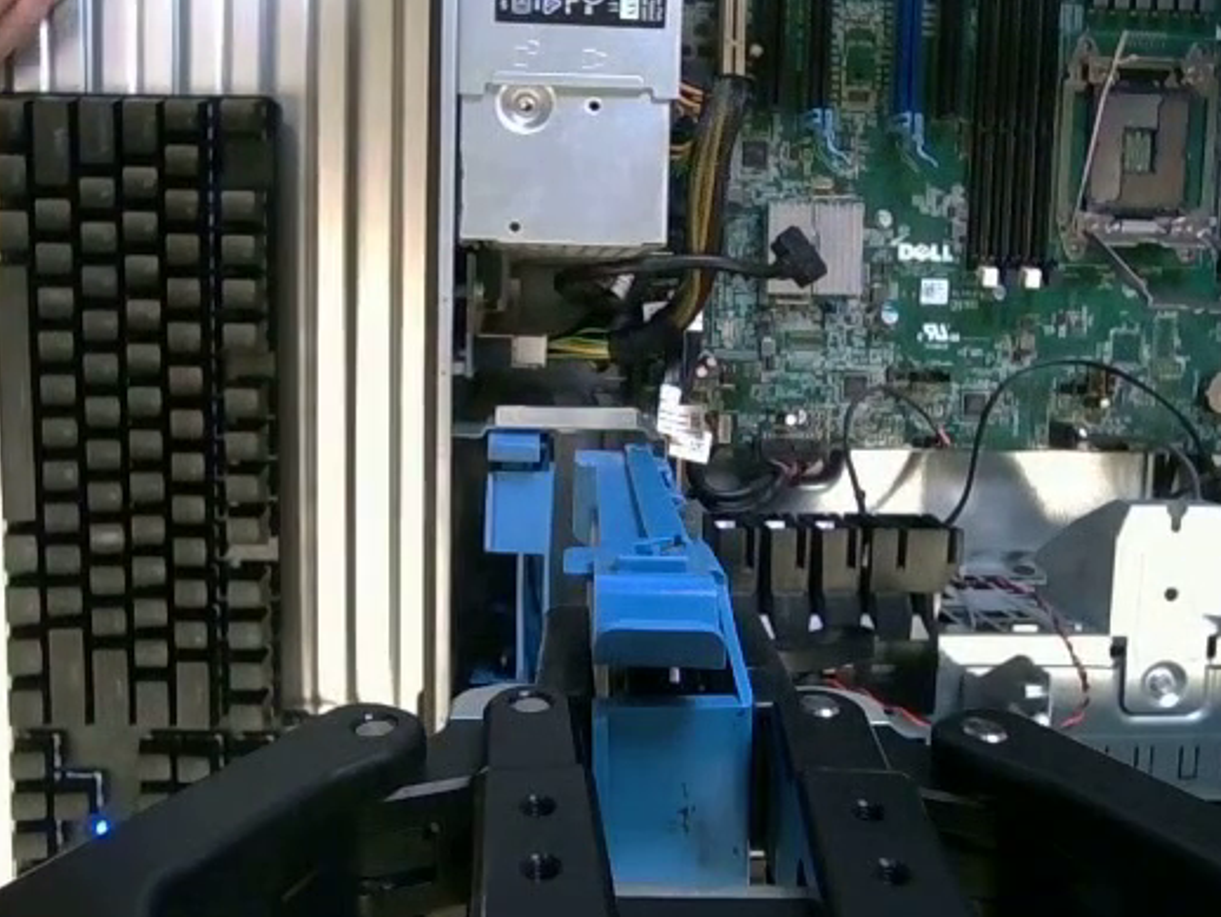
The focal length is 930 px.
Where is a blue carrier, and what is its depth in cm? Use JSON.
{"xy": [656, 607], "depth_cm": 12.2}
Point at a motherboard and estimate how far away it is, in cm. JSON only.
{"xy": [960, 159], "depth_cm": 43.3}
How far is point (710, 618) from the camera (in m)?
0.121
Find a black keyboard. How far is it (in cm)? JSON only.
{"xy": [135, 463], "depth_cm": 41.7}
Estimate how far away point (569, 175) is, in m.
0.278
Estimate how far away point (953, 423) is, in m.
0.444
